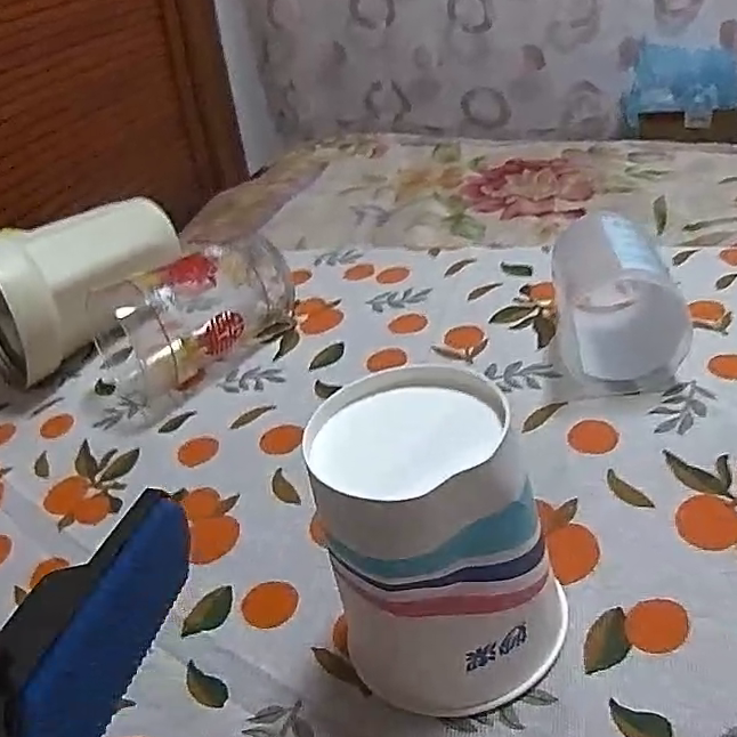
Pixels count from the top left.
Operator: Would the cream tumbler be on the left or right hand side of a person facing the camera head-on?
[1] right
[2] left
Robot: 1
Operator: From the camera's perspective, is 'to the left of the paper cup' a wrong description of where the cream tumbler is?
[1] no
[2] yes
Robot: 1
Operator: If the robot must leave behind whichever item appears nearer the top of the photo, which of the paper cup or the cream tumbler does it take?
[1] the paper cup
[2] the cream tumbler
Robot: 1
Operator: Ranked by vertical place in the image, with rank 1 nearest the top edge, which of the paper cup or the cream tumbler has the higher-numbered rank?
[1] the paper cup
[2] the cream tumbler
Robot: 1
